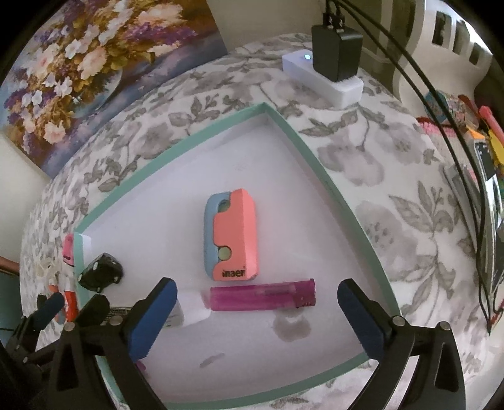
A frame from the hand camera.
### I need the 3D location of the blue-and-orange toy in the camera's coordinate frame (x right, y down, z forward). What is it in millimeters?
(-18, 7, 141)

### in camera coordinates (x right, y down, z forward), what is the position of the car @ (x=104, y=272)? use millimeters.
(-158, 53, 152)

